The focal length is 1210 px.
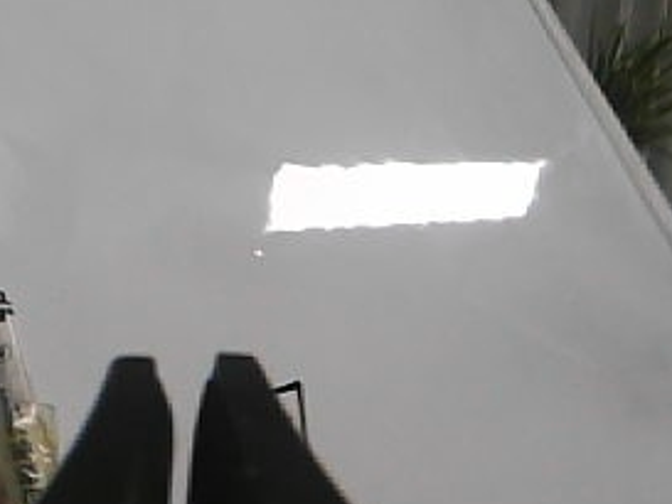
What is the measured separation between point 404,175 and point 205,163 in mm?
126

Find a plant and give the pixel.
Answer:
(656, 74)

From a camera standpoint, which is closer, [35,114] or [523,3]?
[35,114]

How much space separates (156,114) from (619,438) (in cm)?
27.3

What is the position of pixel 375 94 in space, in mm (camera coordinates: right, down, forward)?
(20, -80, 620)

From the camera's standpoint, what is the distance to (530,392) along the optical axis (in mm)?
586

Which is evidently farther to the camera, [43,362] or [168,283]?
[168,283]

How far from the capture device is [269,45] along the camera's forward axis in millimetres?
582

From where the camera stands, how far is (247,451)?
0.314 ft

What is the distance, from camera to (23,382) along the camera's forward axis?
384 mm

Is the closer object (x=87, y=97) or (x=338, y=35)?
(x=87, y=97)

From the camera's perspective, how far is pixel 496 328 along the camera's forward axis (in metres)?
0.593

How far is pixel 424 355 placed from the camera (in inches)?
21.66

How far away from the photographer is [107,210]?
1.529 feet

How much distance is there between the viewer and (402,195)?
59.5 centimetres

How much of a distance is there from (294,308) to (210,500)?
0.409 meters

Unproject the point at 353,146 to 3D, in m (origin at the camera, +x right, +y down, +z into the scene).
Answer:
(0.009, -0.051, 0.587)

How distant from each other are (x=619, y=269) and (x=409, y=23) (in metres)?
0.174
